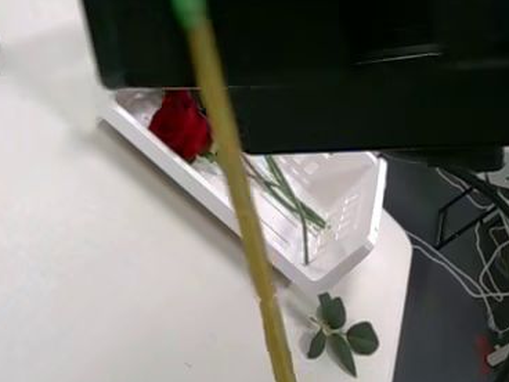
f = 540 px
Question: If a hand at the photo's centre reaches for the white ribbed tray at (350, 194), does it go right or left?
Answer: right

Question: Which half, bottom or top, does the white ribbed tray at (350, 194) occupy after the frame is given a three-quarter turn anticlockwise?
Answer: bottom

